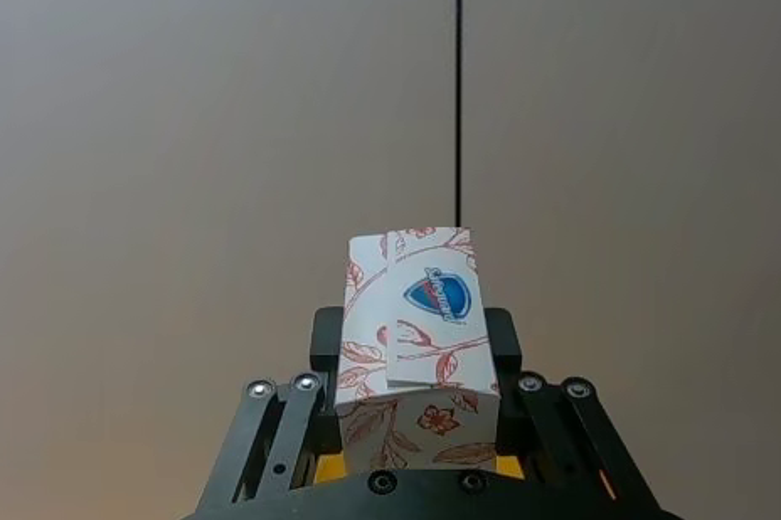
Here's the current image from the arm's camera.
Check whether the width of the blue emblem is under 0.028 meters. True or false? True
